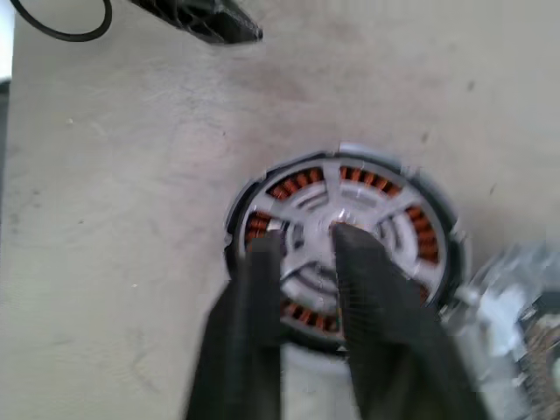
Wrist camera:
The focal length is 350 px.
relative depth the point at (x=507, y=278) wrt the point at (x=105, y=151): -9.0 cm
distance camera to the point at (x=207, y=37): 17.6 cm
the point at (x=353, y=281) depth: 7.2 cm
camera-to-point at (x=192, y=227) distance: 17.8 cm
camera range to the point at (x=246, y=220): 13.3 cm
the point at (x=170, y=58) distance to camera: 23.3 cm
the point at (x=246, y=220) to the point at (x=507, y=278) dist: 9.4 cm
